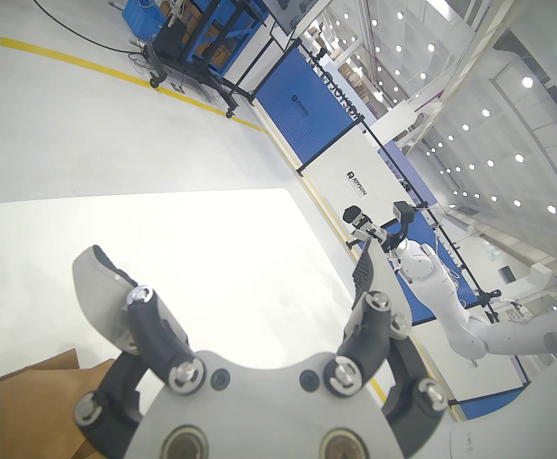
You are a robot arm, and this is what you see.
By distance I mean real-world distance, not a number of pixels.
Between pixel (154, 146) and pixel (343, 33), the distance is 595 cm.
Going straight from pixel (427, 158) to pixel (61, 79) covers 785 cm.
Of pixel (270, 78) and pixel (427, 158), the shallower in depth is pixel (270, 78).
